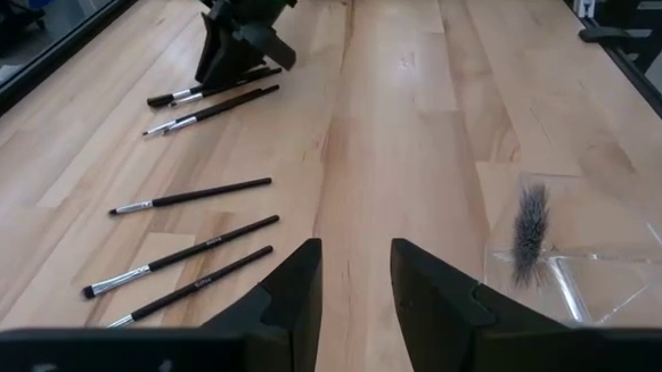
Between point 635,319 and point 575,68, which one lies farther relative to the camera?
point 575,68

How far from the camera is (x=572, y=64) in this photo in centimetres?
46.8

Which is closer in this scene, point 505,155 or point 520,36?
point 505,155

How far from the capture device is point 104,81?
476 millimetres

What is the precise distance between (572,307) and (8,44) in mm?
3522

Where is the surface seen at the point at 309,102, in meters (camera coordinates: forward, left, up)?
(0.426, 0.025, 0.095)

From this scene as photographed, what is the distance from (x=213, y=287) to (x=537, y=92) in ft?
1.322

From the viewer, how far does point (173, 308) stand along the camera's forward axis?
25.5 centimetres

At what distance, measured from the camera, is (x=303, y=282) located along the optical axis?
76 mm

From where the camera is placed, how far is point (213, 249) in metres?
0.289

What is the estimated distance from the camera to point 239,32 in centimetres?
40.0

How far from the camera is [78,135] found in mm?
395

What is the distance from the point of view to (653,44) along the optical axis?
671mm

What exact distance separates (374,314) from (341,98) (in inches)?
10.31

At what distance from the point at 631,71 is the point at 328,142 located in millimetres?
385

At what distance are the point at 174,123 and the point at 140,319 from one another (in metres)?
0.224

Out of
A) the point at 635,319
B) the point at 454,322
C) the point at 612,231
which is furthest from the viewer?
the point at 612,231

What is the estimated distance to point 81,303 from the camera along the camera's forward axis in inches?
10.19

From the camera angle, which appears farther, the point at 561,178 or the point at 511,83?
the point at 511,83

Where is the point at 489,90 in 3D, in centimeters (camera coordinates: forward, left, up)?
(43.3, -18.4, 11.1)

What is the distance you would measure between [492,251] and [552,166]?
123mm

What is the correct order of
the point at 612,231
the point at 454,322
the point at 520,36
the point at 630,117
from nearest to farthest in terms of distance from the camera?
the point at 454,322 → the point at 612,231 → the point at 630,117 → the point at 520,36

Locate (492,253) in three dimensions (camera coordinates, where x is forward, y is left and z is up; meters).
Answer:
(0.280, -0.123, -0.051)
